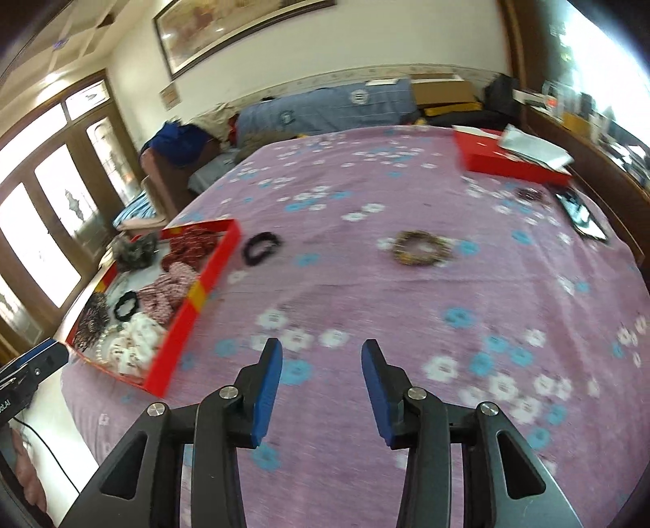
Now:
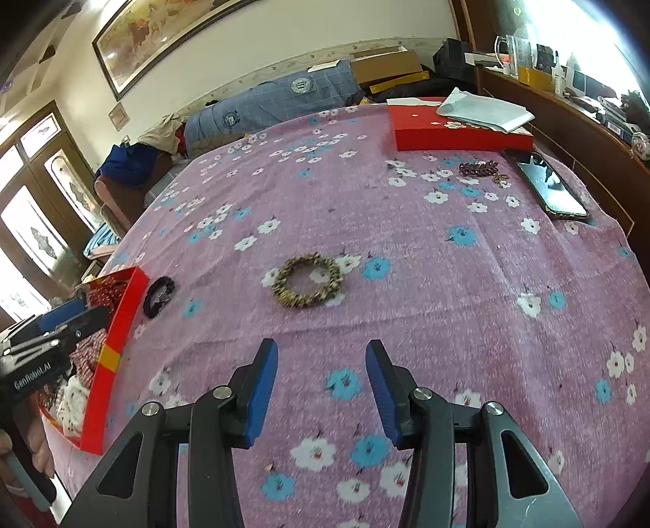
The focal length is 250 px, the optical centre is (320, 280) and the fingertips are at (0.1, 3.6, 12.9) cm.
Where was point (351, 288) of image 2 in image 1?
[454, 258]
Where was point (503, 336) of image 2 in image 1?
[552, 299]
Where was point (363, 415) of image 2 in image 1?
[474, 338]
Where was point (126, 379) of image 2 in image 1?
[218, 319]
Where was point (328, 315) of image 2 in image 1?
[439, 273]
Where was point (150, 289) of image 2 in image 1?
[249, 241]
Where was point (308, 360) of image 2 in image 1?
[429, 300]
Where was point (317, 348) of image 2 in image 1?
[435, 293]
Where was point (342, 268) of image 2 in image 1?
[446, 244]
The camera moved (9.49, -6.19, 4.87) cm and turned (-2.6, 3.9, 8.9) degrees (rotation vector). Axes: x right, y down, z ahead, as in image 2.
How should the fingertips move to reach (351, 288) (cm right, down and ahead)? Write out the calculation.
In image 1: (454, 258)
Lens distortion: too large to triangulate
Estimated depth: about 19.8 cm
Right of the camera = (x - centre x) * depth / focal length = (351 - 320) * 19.8 / 250 = 2.5 cm
Down from the camera = (y - centre y) * depth / focal length = (288 - 280) * 19.8 / 250 = 0.6 cm
Offset = (right, down, depth) - fingertips = (2.5, 0.6, 19.8) - (0.1, 3.6, 12.9) = (2.4, -3.0, 6.9) cm
Between the fingers? no
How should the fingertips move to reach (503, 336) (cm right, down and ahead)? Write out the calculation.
In image 1: (552, 299)
Lens distortion: too large to triangulate
Estimated depth: about 13.6 cm
Right of the camera: about 12.6 cm
Down from the camera: about 3.9 cm
Offset = (right, down, depth) - fingertips = (12.6, 3.9, 13.6) - (0.1, 3.6, 12.9) = (12.5, 0.3, 0.7) cm
Between the fingers? no
